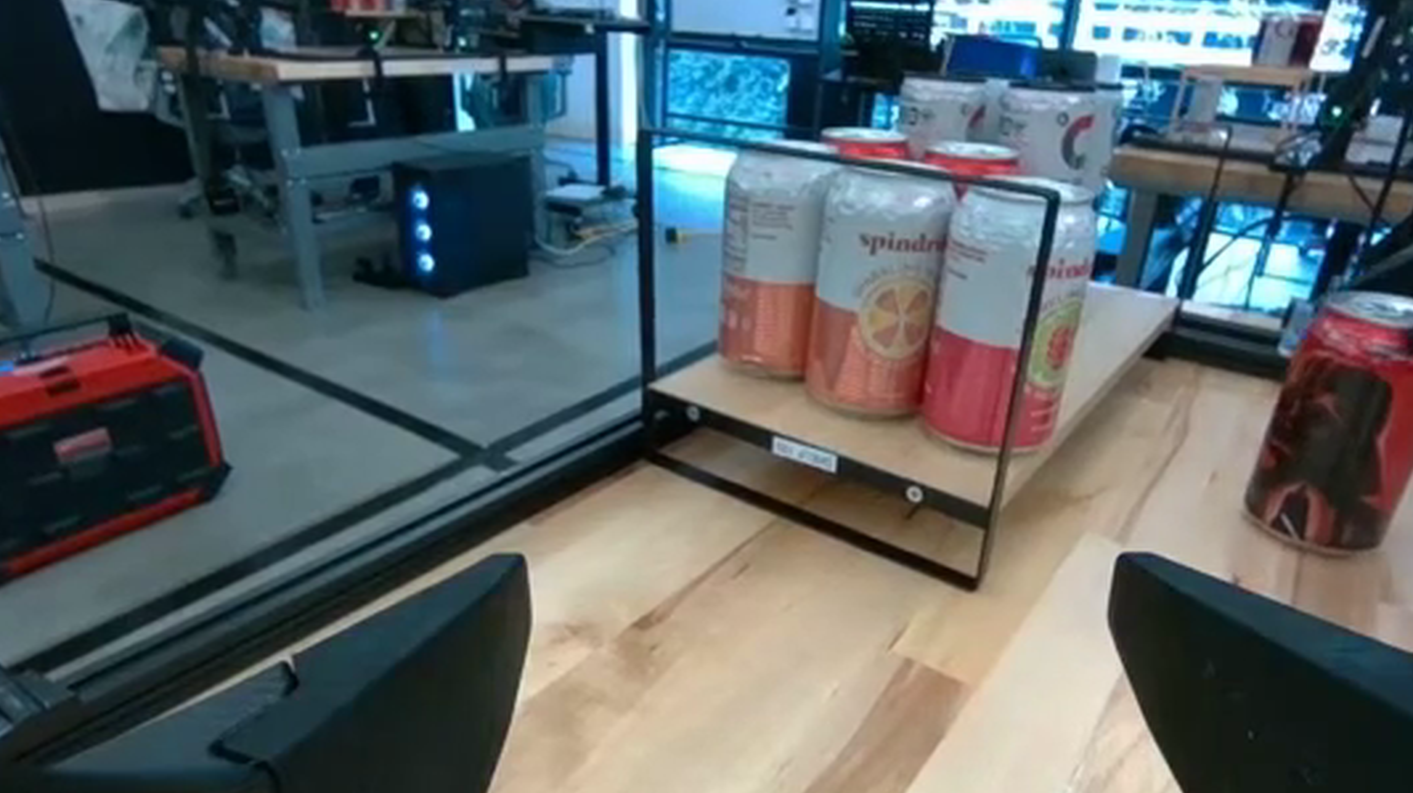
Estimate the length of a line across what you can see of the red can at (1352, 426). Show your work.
Actual size ≈ 12.8 cm
Endpoints: (1311, 546), (1397, 298)
Size in pixels = sqrt((1397 - 1311)^2 + (546 - 298)^2) = 262 px
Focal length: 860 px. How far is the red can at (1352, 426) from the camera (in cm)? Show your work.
Depth = focal length * actual size / size in pixels = 860 * 12.8 / 262 = 42.0 cm
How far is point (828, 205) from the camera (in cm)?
40.1
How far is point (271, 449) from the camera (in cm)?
207.0
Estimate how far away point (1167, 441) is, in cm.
55.0
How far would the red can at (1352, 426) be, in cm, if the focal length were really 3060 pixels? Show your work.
Depth = focal length * actual size / size in pixels = 3060 * 12.8 / 262 = 149.5 cm
